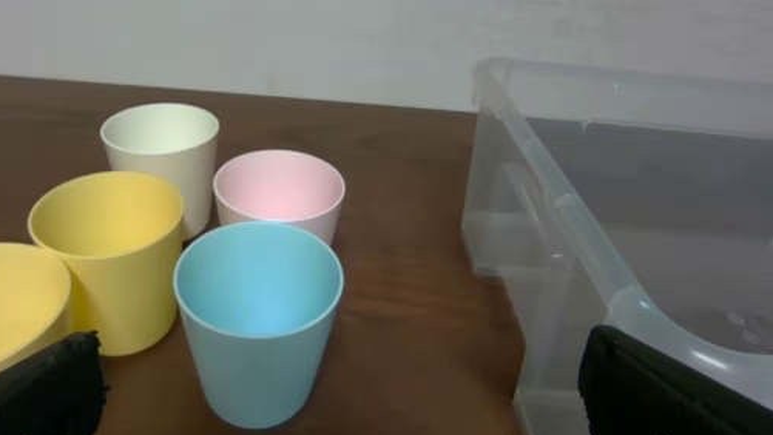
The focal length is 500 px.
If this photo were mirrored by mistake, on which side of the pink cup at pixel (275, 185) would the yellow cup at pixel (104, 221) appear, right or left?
Right

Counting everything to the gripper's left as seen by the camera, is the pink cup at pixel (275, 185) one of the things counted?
Yes

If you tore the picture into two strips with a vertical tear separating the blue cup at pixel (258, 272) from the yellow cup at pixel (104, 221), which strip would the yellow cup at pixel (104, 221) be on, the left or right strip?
Left

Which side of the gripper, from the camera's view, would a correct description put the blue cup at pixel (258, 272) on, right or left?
Left

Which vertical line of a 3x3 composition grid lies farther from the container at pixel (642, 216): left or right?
Left

